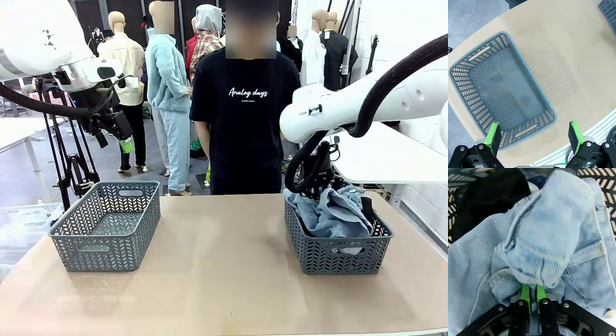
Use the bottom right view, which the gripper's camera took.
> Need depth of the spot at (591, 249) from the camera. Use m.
0.100 m
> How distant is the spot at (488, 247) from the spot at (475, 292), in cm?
4.5 cm
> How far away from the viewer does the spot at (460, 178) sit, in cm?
8.7 cm
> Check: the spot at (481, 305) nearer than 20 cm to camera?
Yes
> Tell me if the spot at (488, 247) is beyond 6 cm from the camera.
Yes
